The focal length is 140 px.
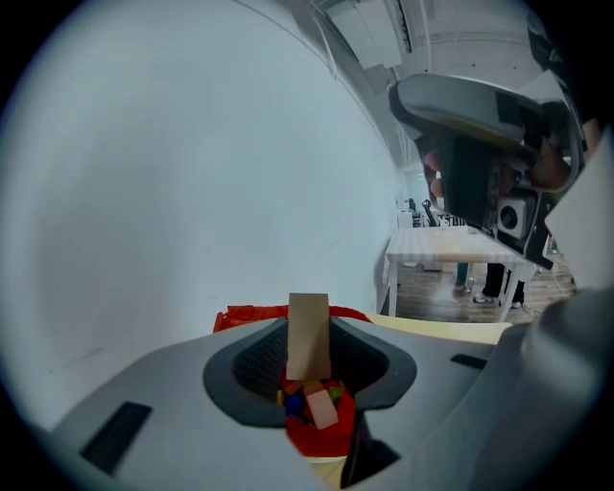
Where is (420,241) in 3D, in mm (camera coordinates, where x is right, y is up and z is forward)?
(962, 50, 1015)

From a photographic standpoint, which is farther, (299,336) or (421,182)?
(421,182)

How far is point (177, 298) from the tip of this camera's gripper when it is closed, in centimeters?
22.7

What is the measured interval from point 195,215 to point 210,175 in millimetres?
80

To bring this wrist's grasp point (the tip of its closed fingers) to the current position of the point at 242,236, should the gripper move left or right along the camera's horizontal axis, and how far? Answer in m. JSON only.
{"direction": "left", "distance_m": 0.133}

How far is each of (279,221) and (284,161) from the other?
6.71 inches

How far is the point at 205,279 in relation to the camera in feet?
0.73

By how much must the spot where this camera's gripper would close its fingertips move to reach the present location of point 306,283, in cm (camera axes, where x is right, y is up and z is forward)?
(-0.2, -5.5, 31.7)

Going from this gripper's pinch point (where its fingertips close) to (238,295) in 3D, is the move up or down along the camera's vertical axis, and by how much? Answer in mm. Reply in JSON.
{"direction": "down", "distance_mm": 44}

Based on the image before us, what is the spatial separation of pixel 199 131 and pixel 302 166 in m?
0.30

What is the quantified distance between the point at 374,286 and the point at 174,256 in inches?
46.59

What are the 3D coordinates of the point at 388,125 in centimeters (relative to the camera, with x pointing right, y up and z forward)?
(177.3, 260.1, 228.1)

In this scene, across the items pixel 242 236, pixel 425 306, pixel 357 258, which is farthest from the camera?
pixel 425 306

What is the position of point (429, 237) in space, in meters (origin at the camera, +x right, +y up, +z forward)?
(1.112, 0.088, 1.059)

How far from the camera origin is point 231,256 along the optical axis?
0.857 feet

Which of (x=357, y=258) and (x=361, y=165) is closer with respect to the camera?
(x=357, y=258)

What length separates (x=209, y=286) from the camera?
226 millimetres

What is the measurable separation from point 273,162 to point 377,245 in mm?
1044

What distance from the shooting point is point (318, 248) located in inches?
18.87

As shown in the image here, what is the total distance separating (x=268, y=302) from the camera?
32.1 cm

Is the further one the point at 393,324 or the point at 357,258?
the point at 357,258

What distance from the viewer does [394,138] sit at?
2766 millimetres

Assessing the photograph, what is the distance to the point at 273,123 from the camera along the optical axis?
12.71 inches

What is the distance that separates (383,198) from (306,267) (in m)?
1.44

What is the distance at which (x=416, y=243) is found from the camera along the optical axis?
98.9 cm

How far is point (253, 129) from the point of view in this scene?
280 mm

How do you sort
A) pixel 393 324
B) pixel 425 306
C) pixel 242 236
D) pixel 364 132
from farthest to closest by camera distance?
pixel 425 306 > pixel 364 132 > pixel 393 324 > pixel 242 236
